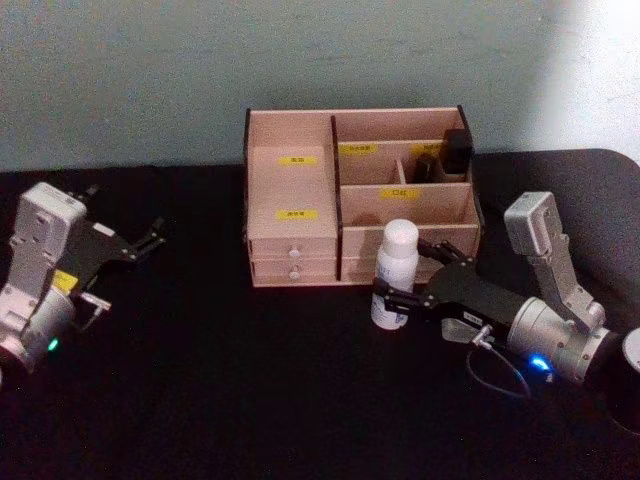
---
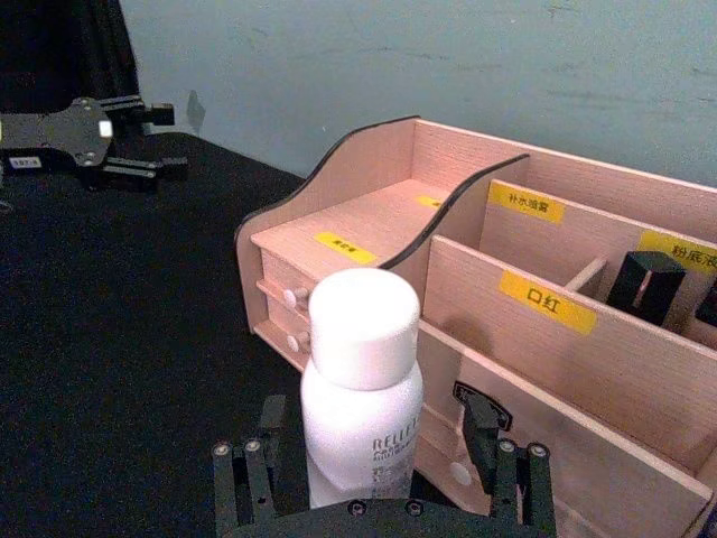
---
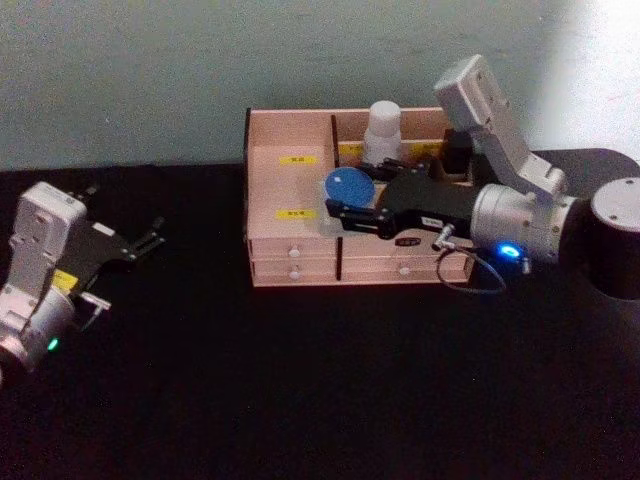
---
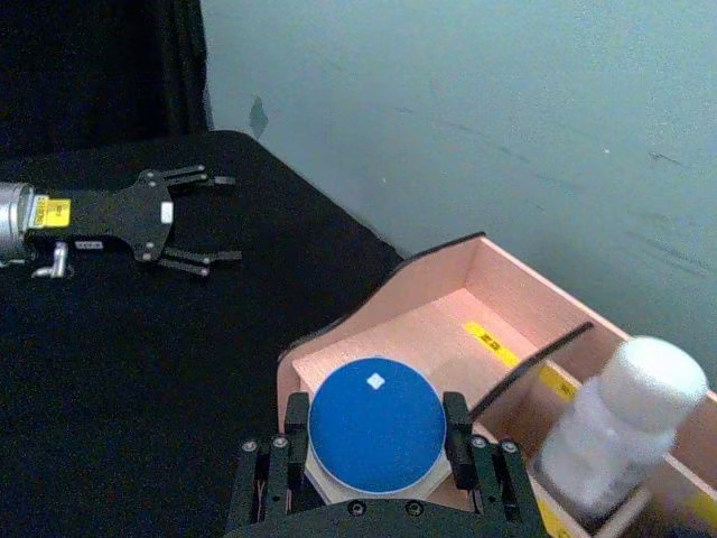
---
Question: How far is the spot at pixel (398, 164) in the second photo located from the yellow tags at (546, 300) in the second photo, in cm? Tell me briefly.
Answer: Estimated: 20.5 centimetres.

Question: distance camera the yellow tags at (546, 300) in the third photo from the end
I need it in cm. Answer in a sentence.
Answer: Its depth is about 22.1 centimetres.

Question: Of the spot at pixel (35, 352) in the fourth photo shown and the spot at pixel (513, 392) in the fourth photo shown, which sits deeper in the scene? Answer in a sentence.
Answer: The spot at pixel (35, 352) in the fourth photo shown is the farther one.

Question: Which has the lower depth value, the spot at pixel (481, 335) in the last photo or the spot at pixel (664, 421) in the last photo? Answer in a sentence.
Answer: The nearer one is the spot at pixel (664, 421) in the last photo.

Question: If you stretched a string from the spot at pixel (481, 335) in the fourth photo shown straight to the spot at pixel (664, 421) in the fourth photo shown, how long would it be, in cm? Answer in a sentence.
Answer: My estimate is 16.3 centimetres.

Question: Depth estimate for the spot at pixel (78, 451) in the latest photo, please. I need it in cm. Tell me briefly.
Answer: Somewhere near 32.3 centimetres.

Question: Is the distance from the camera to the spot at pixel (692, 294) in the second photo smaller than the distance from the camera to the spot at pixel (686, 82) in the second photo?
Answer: yes

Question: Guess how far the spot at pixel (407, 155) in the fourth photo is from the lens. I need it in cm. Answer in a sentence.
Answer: I'd estimate 51.1 centimetres.

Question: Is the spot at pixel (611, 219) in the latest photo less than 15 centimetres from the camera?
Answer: no

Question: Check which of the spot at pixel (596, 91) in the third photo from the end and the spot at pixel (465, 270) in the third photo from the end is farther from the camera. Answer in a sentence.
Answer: The spot at pixel (596, 91) in the third photo from the end is the more distant one.

